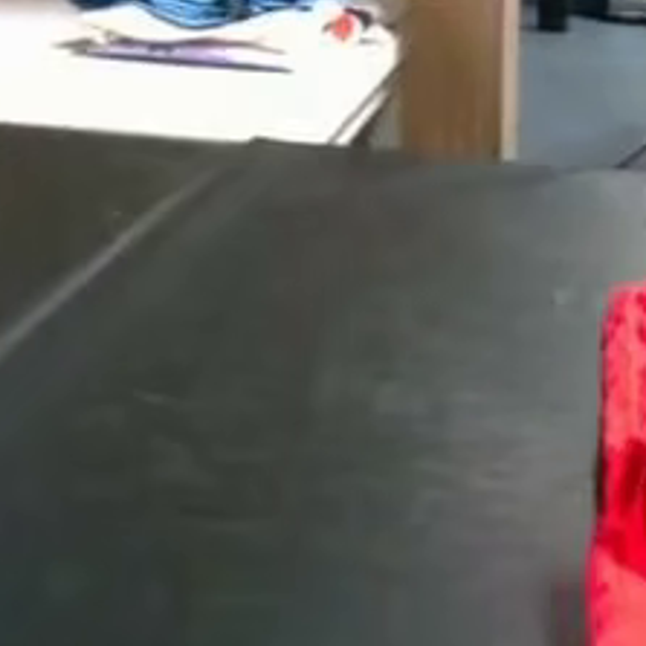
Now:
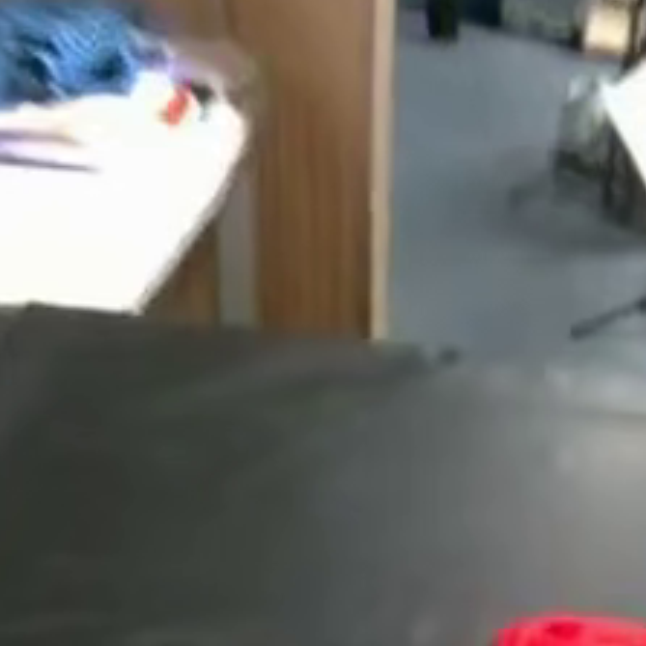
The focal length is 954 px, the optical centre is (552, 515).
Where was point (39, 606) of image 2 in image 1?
[298, 279]
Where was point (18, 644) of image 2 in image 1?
[289, 295]
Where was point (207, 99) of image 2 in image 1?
[367, 23]
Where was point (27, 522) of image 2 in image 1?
[281, 243]
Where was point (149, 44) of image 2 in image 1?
out of view
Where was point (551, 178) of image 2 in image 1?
out of view
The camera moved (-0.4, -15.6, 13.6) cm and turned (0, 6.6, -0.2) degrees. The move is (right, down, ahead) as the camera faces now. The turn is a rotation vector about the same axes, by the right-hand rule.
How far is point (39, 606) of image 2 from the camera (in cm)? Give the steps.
Match in image 1: (298, 279)
Lens distortion: small
Corrected for the turn = (298, 279) rotated by (0, -6.6, 0.2) degrees = (177, 269)
Parallax in y = 269 - 606 = -337 px
Pixels from centre = 269 - 515 = -246 px
Depth = (focal length × move down - pixels from centre × move ahead) / parallax = (954 × (-15.6) - (-246) × 13.6) / (-337) = (-14882.4 - (-3345.6)) / (-337) = -11536.8 / (-337) = 34.2 cm
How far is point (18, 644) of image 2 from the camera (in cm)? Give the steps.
Match in image 1: (289, 295)
Lens distortion: small
Corrected for the turn = (289, 295) rotated by (0, -6.6, 0.2) degrees = (167, 285)
Parallax in y = 285 - 644 = -359 px
Pixels from centre = 285 - 515 = -230 px
Depth = (focal length × move down - pixels from centre × move ahead) / parallax = (954 × (-15.6) - (-230) × 13.6) / (-359) = (-14882.4 - (-3128)) / (-359) = -11754.4 / (-359) = 32.7 cm
